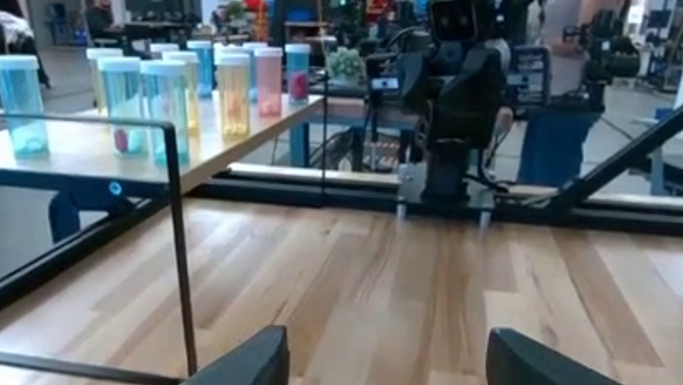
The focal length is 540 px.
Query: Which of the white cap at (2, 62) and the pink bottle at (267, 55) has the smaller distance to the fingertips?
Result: The white cap.
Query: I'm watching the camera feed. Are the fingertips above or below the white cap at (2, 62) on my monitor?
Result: Below.
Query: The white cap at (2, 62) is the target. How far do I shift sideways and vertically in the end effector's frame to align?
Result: 22.1 cm to the left / 5.8 cm up.
